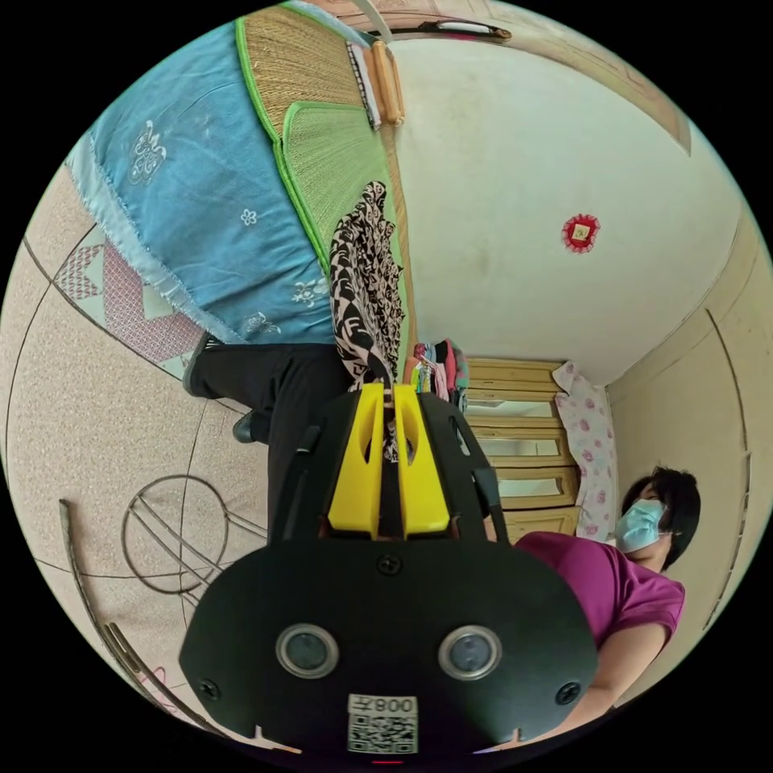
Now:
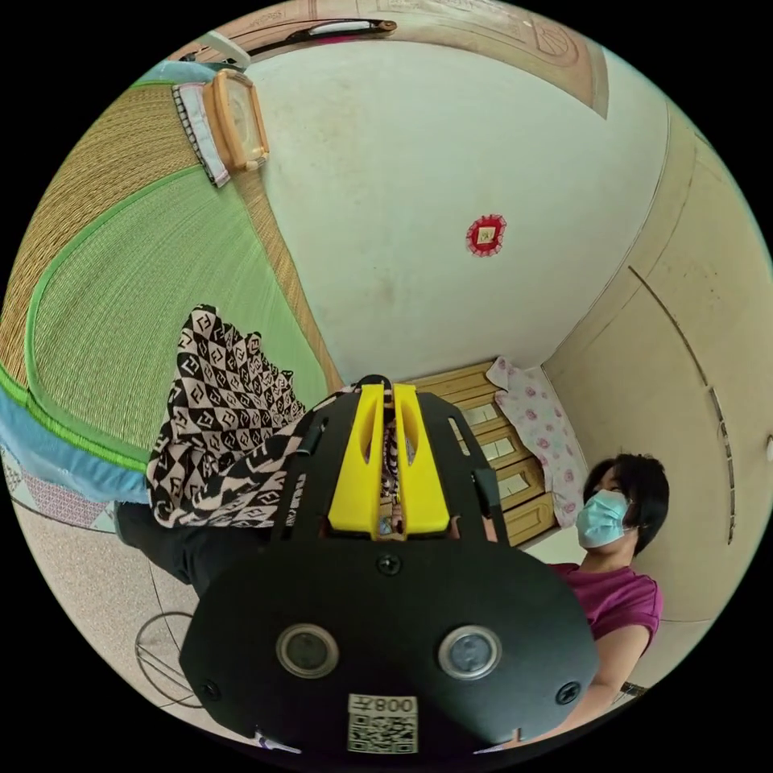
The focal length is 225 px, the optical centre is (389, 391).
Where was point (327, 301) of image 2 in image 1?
[426, 257]
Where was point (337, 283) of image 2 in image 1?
[440, 243]
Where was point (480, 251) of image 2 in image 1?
[573, 246]
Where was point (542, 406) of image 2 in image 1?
[597, 421]
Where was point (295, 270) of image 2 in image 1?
[406, 219]
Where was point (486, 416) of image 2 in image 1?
[542, 413]
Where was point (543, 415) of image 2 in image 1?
[595, 430]
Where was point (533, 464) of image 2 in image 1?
[572, 473]
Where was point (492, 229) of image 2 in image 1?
[587, 229]
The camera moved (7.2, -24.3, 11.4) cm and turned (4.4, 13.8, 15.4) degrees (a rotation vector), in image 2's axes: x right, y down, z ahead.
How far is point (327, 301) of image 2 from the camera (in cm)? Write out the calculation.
In image 1: (426, 257)
Lens distortion: too large to triangulate
Depth ≈ 139.4 cm
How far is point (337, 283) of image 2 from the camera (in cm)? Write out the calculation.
In image 1: (440, 243)
Lens distortion: too large to triangulate
Depth ≈ 129.7 cm
